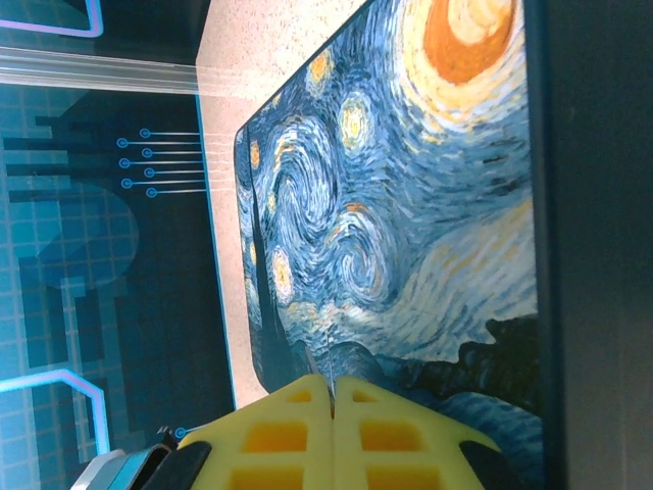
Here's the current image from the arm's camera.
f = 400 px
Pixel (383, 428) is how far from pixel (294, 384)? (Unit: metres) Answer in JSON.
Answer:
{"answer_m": 0.022}
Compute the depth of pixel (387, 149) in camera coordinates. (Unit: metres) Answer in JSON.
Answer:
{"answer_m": 0.086}
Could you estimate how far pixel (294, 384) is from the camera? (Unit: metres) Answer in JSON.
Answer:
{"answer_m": 0.085}
